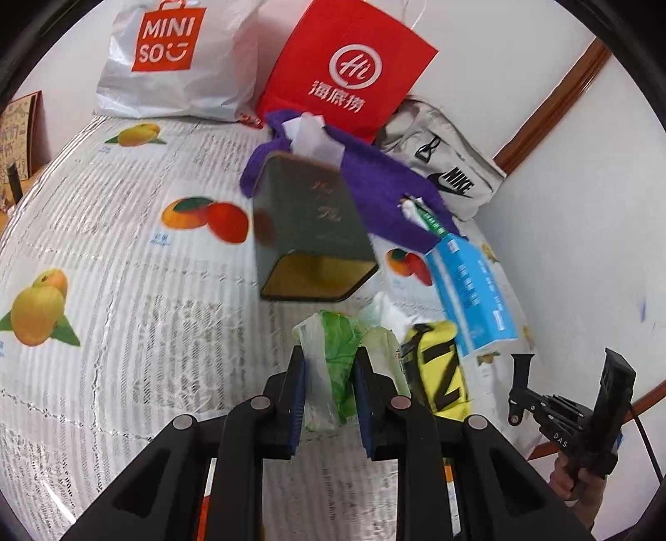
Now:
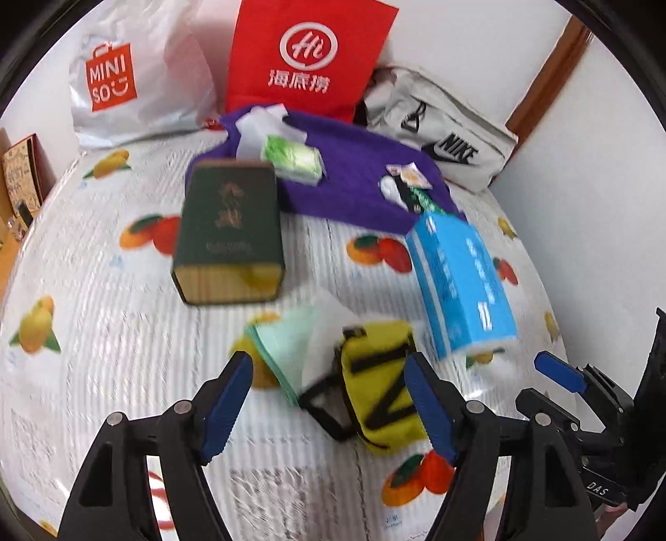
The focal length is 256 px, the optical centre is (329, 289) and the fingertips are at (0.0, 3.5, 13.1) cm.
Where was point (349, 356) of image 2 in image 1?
[422, 347]
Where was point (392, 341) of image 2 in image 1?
[448, 335]
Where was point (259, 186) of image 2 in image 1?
[341, 189]
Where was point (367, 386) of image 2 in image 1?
[432, 373]
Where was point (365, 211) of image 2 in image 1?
[401, 228]
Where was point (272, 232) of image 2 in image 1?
[364, 233]
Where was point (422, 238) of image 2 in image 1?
[444, 256]
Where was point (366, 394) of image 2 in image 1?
[432, 379]
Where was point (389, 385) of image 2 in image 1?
[443, 374]
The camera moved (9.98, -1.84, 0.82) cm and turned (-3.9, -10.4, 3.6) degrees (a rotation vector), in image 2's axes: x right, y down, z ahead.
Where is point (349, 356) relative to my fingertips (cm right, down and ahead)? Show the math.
In image 1: (422, 347)
Lens distortion: small
Corrected for the turn = (422, 347) rotated by (3.9, 10.4, -3.6) degrees = (481, 325)
Shift in x = 481 − 349 = 132 px
Pixels from centre = 481 − 329 = 152 px
Depth = (focal length × move right − pixels from centre × move ahead) / shift = (256 × 9.98 − 152 × 0.82) / 132 = (2554.88 − 124.64) / 132 = 2430.24 / 132 = 18.4 cm
Right of the camera = (x − centre x) × depth / focal length = (349 − 329) × 18.4 / 256 = 1.4 cm
Down from the camera = (y − centre y) × depth / focal length = (356 − 289) × 18.4 / 256 = 4.8 cm
Offset = (right, down, depth) − fingertips = (1.4, 4.8, 18.4) − (0.0, 3.5, 13.1) = (1.4, 1.3, 5.3) cm
Between the fingers? no
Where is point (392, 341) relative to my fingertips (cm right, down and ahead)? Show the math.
In image 1: (448, 335)
Lens distortion: too large to triangulate
Depth ≈ 18.2 cm
Right of the camera ≈ 4.7 cm
Down from the camera ≈ 3.8 cm
Offset = (right, down, depth) − fingertips = (4.7, 3.8, 18.2) − (0.0, 3.5, 13.1) = (4.7, 0.3, 5.1) cm
Between the fingers? no
